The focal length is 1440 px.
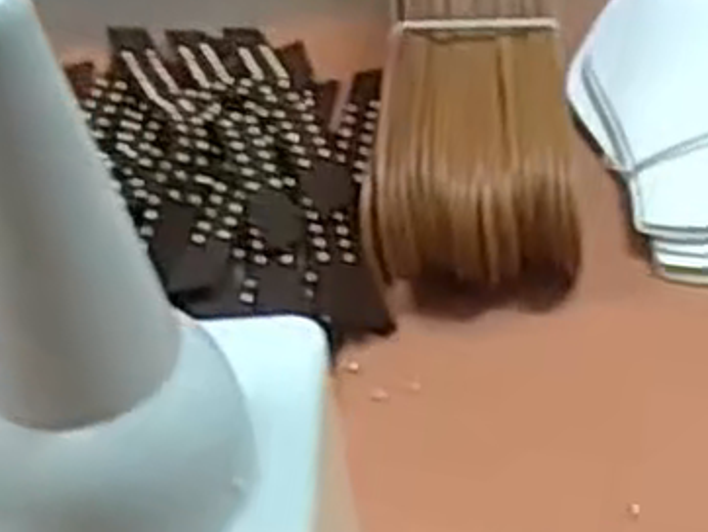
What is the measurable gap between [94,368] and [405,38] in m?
0.318

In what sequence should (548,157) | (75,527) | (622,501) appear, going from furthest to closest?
(548,157), (622,501), (75,527)

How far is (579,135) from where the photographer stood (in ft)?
2.045

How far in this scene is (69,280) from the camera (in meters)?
0.310

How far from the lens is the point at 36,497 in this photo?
328mm

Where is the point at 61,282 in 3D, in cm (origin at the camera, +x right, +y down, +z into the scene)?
(-6.1, 0.3, 30.9)

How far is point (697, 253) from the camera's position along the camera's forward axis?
563 mm

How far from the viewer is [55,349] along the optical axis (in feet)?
1.033

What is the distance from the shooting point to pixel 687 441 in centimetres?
49.9

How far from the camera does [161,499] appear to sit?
33.9 cm

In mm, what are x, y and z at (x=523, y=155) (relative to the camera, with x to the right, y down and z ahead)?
(65, -42, 544)

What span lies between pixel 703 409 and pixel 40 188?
291 mm

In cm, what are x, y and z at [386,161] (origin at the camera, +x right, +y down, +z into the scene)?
(1.2, -3.9, 53.5)

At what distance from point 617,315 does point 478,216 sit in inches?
2.71

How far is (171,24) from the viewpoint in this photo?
730 millimetres

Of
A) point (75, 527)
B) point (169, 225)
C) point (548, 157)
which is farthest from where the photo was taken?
point (169, 225)

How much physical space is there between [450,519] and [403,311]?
105 mm

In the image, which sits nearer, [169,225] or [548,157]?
[548,157]

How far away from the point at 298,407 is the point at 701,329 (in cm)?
21.5

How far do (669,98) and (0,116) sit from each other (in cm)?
39.8

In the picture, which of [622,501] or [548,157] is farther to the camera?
[548,157]

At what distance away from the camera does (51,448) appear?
12.88 inches
